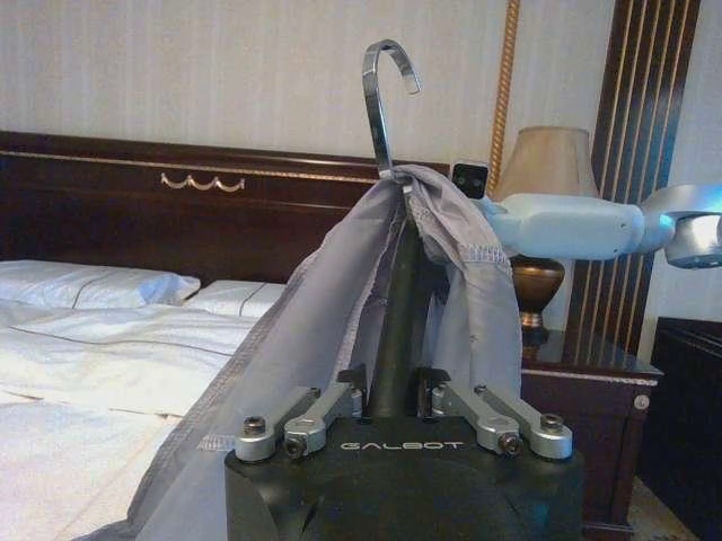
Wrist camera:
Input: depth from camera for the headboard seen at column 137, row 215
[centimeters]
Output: approx. 181.1cm
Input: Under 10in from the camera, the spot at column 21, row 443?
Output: no
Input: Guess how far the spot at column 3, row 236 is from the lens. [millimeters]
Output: approx. 1850mm
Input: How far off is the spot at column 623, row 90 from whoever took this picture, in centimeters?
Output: approx. 168.5cm
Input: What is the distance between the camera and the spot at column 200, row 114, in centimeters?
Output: approx. 180.1cm
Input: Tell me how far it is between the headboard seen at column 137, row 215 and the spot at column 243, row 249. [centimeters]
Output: approx. 45.7cm
